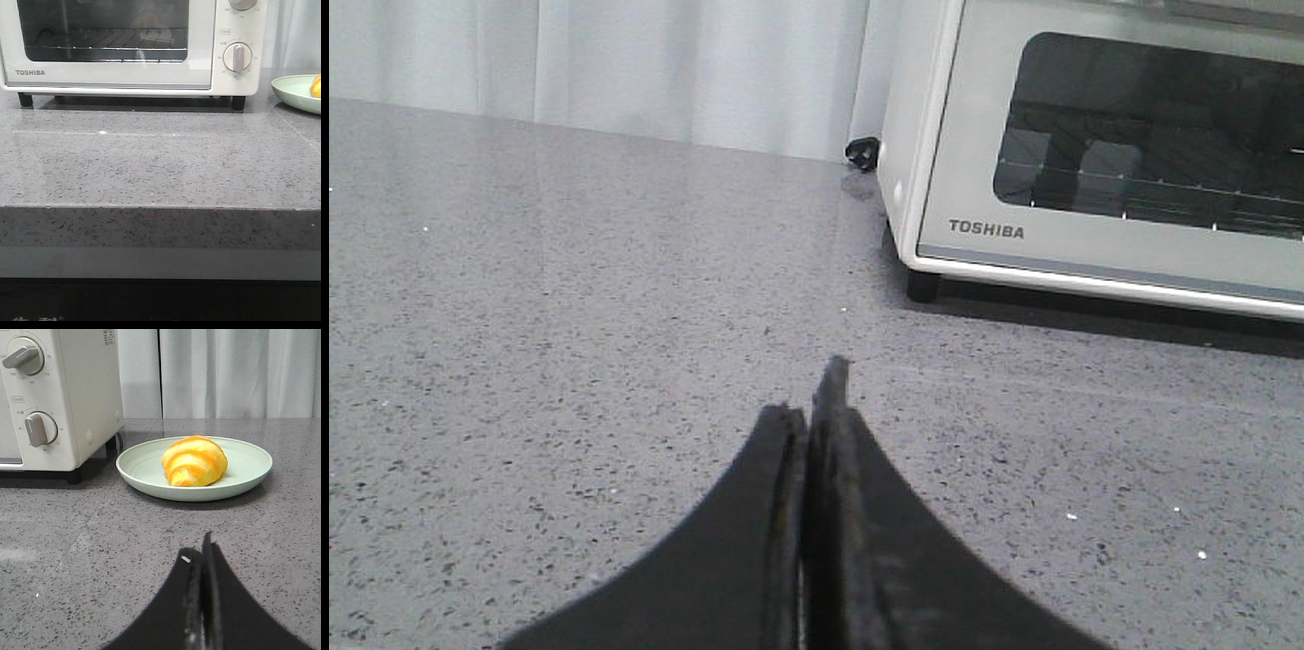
From the fingertips, the distance to the plate at x=249, y=466 comes to 34.1 cm.
